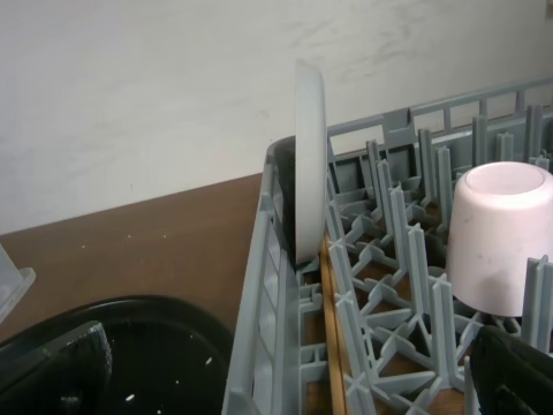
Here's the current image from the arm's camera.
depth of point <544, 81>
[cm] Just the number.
39.6
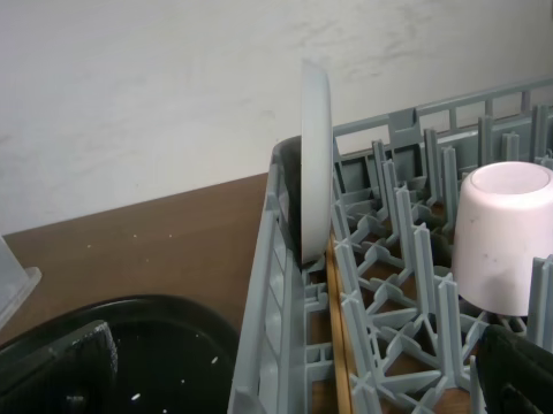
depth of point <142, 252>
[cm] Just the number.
52.3
